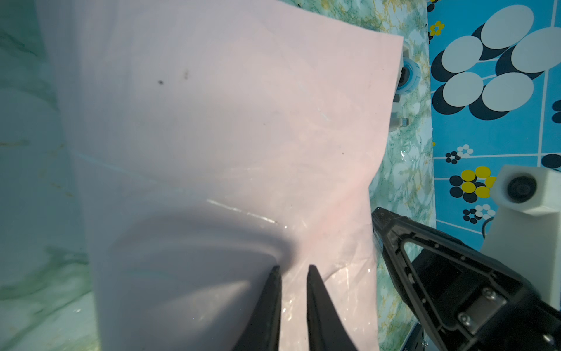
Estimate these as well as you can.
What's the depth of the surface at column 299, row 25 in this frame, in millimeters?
Approximately 80 mm
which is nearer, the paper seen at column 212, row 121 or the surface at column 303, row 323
The paper seen at column 212, row 121
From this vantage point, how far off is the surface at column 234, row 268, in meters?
Approximately 0.084 m
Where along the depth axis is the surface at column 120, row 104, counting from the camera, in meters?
Approximately 0.060 m
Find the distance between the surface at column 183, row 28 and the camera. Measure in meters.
Approximately 0.060 m
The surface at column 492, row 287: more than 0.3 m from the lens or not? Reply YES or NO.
NO
